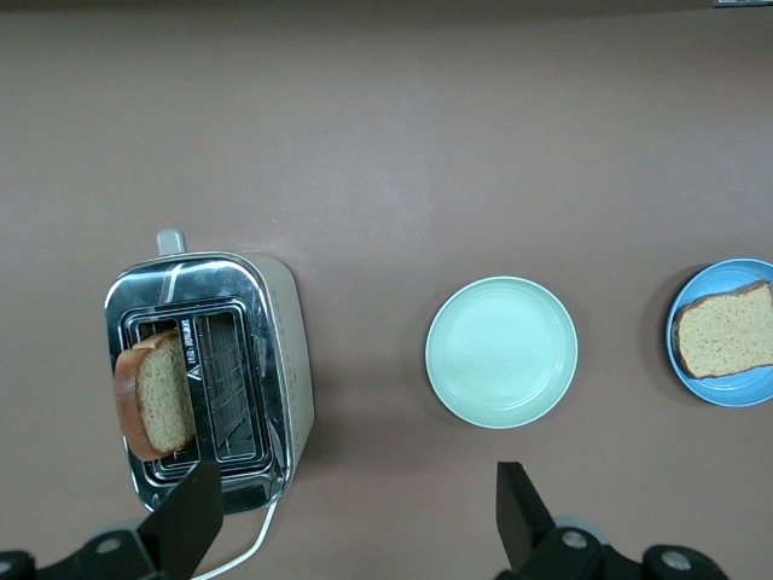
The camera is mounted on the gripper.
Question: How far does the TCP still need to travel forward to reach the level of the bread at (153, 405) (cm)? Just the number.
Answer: 23.1

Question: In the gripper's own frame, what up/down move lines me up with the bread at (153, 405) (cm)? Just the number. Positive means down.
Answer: 5.3

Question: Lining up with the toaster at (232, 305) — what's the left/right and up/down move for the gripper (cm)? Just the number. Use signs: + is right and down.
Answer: (-13.3, -3.0)

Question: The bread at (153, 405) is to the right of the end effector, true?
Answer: No.

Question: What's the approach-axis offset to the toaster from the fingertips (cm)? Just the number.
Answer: 26.2

